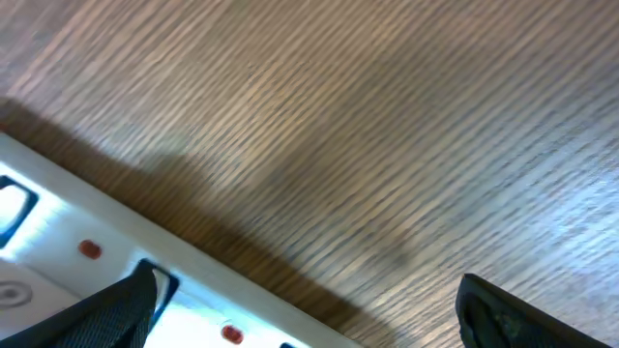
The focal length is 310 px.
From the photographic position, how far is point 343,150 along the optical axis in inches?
4.33

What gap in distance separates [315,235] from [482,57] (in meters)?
0.082

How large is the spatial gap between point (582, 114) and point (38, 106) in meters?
0.192

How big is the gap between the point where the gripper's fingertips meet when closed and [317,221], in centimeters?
2.6

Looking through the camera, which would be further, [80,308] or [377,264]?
[377,264]

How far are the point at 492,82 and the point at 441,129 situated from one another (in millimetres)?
22

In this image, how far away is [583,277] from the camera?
0.358ft

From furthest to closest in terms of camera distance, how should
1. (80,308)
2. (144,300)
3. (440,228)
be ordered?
1. (440,228)
2. (144,300)
3. (80,308)

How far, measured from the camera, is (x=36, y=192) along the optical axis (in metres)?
0.101

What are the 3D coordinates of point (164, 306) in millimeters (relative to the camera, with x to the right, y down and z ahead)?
(-48, 45, 105)

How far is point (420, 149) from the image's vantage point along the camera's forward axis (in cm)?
10.8

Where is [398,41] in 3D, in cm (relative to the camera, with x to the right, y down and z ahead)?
(3.1, -4.4, 10.3)

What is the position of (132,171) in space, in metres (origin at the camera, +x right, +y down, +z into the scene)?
(-0.065, -0.001, 0.118)

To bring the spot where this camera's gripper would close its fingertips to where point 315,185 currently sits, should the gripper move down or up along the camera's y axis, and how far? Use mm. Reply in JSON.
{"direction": "up", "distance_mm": 31}

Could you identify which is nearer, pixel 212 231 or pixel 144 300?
pixel 144 300

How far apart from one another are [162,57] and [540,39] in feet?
0.414

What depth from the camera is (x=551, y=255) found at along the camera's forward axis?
10.9 centimetres

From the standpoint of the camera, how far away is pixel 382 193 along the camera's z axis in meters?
0.111

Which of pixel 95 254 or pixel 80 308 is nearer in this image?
pixel 80 308

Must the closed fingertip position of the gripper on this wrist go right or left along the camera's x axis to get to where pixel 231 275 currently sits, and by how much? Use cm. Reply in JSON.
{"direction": "left", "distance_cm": 2.7}

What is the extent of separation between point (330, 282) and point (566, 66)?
0.353 ft

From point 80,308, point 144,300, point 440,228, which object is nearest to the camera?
point 80,308

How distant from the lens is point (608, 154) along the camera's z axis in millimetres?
103

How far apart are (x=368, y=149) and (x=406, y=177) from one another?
0.65 inches

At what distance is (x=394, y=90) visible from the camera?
106mm

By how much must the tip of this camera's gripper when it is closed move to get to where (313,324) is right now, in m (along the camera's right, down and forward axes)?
(0.003, 0.021, 0.021)

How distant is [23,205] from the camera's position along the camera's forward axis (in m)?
0.102
